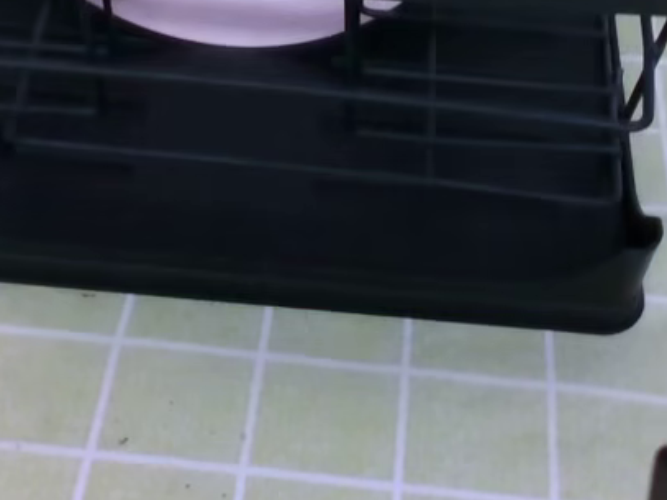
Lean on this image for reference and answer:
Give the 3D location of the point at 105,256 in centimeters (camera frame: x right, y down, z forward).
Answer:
(-7.8, 0.2, 33.9)

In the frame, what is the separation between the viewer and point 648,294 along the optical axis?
1.165 feet

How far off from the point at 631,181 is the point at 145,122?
17.7 cm

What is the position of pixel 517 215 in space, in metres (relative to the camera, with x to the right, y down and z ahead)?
(0.065, -0.012, 0.355)

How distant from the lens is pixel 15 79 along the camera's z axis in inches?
14.63

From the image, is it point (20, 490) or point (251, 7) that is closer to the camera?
point (20, 490)

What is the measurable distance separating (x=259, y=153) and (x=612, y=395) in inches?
5.85

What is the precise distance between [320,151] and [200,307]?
73 mm

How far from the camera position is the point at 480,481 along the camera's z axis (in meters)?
0.31

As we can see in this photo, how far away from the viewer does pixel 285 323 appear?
0.34 m

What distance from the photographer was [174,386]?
32.6cm

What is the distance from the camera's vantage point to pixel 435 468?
31.4cm

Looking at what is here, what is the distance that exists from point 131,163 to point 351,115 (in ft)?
0.27

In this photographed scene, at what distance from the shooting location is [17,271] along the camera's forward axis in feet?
1.12

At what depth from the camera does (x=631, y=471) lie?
0.32 meters

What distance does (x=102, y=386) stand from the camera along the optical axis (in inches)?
12.77

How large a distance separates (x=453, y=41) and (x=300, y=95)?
0.07m

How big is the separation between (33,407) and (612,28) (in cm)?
26.5

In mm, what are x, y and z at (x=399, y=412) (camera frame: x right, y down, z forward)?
(21, 53, 324)
